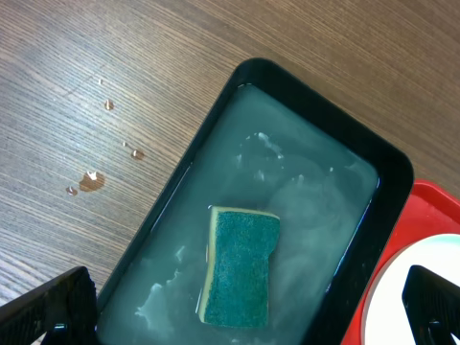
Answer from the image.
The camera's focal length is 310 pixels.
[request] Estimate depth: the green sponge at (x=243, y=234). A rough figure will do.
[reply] Maybe 0.25m.
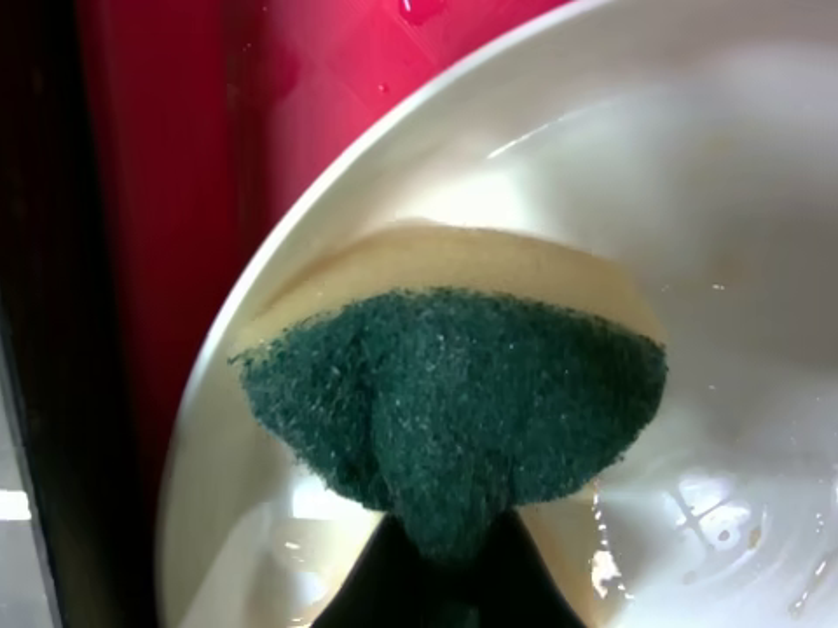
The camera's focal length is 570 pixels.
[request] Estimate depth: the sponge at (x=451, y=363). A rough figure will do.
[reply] Maybe 0.07m.
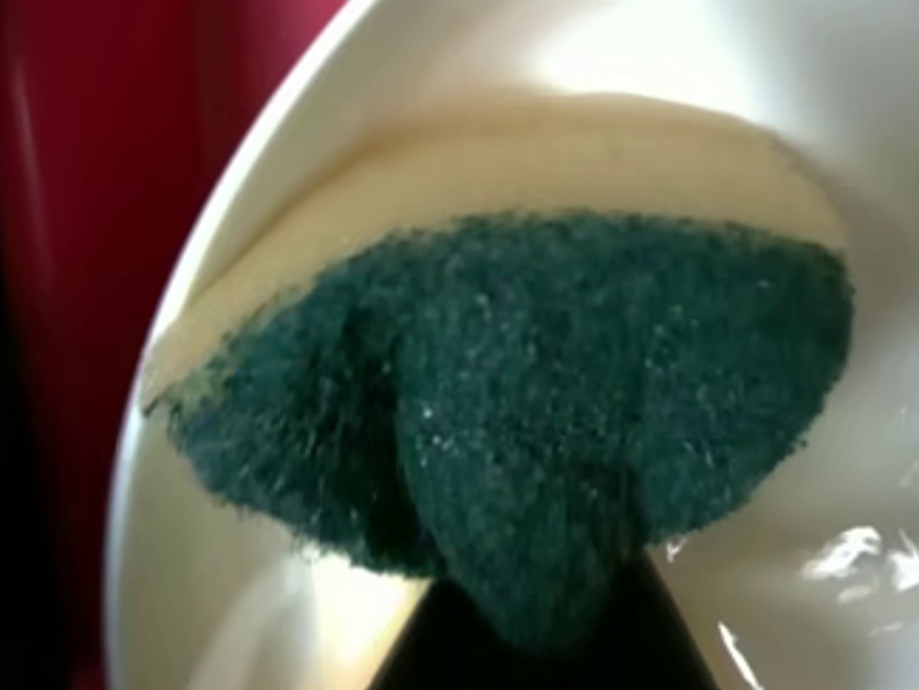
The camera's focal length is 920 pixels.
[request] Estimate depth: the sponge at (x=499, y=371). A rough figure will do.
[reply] Maybe 0.07m.
